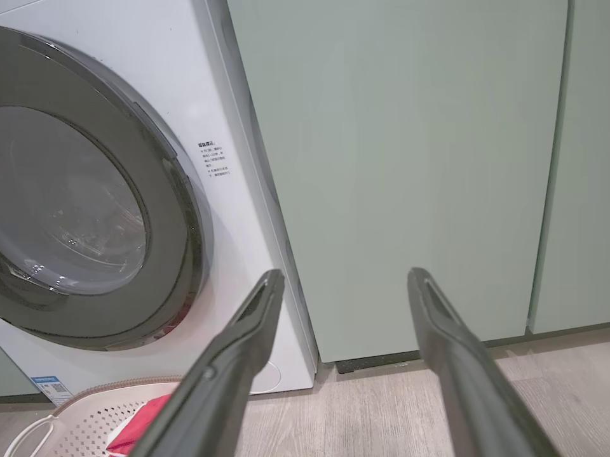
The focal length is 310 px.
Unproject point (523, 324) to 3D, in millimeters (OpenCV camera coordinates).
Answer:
(443, 194, 562)

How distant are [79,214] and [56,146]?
123mm

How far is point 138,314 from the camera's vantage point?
552 mm

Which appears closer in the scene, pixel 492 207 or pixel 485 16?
pixel 485 16

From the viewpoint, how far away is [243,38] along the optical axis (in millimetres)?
416

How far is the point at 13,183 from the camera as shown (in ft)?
1.826

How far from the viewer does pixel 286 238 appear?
0.541 m

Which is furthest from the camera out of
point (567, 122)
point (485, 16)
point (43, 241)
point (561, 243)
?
point (43, 241)

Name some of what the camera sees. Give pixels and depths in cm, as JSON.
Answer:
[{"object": "door", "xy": [57, 196], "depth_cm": 56.3}]

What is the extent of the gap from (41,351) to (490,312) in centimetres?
91.7

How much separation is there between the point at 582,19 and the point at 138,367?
37.31 inches

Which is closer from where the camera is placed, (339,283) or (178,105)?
(178,105)

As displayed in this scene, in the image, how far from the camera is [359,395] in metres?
0.645

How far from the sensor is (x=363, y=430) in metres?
0.569

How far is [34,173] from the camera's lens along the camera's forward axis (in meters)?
0.543

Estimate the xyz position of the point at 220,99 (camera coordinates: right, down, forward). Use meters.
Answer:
(-0.109, -0.169, 0.437)

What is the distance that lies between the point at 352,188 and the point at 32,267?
593 mm

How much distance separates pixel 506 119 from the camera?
422 millimetres
